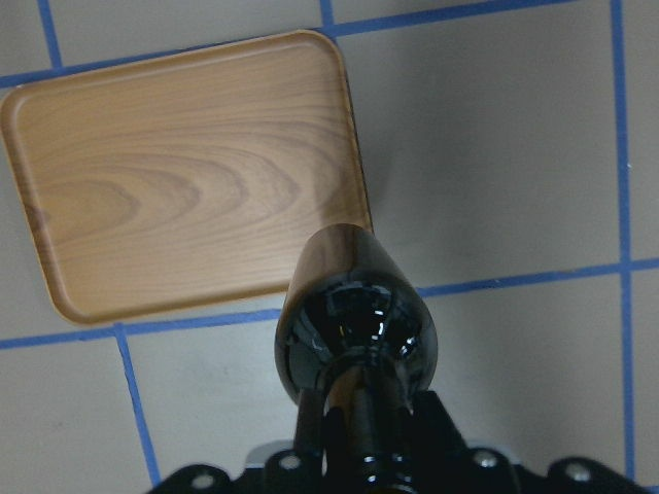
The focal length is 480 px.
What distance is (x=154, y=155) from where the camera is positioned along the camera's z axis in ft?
1.411

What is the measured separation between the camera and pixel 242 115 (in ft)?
1.382

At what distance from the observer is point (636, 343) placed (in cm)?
45.8

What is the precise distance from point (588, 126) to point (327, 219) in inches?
9.63

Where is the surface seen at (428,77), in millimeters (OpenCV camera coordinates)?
(82, -147, 414)

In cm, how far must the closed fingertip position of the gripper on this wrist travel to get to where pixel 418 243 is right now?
29.6

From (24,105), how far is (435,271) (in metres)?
0.401

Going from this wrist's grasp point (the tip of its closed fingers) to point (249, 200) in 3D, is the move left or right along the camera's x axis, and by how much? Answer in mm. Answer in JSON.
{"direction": "left", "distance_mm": 89}

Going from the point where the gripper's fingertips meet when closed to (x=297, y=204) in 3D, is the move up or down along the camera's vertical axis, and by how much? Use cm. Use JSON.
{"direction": "up", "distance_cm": 9.7}

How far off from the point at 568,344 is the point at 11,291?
542 millimetres

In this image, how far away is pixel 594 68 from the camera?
0.410m

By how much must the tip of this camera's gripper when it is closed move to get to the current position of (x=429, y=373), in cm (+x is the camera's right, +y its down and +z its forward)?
(2.9, -0.5, 4.2)

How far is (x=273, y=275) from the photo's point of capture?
448 millimetres

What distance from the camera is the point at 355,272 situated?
0.678 ft

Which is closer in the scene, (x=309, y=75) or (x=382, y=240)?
(x=309, y=75)

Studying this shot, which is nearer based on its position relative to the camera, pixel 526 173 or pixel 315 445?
pixel 315 445

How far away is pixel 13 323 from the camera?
0.467 meters

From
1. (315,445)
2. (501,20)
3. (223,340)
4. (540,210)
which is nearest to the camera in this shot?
(315,445)

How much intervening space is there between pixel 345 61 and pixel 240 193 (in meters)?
0.149

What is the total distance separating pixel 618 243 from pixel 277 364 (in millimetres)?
373

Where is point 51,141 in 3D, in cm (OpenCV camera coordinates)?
(-25.5, -9.5, 42.9)

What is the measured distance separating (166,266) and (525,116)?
1.163 feet

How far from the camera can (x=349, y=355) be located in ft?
0.596

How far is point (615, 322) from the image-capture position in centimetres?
45.4

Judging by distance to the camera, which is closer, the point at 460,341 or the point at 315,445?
the point at 315,445

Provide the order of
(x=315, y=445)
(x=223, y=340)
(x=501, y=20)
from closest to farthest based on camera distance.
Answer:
(x=315, y=445) < (x=501, y=20) < (x=223, y=340)

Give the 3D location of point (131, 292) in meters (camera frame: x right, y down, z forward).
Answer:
(-0.194, 0.045, 0.457)
